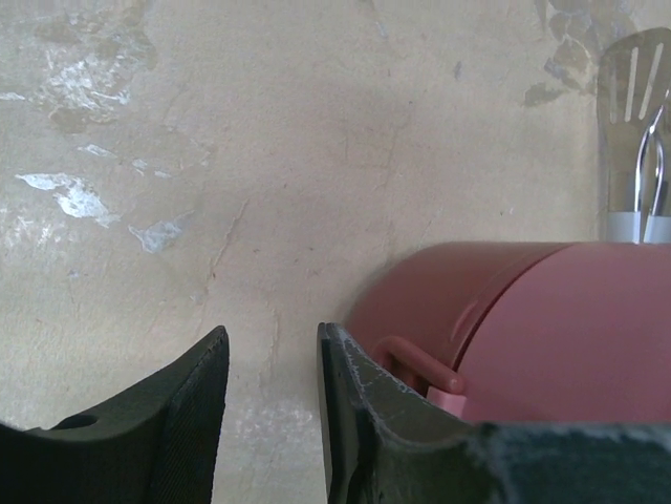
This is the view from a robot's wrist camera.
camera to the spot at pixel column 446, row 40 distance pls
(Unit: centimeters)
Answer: 26.5 centimeters
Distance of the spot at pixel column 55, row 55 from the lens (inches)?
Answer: 7.3 inches
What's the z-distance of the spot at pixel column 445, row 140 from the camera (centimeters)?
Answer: 26.7 centimeters
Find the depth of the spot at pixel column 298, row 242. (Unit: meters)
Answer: 0.233 meters
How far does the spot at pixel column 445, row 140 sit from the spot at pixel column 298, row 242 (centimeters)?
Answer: 10.8 centimeters
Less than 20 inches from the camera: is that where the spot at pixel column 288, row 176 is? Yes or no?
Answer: yes
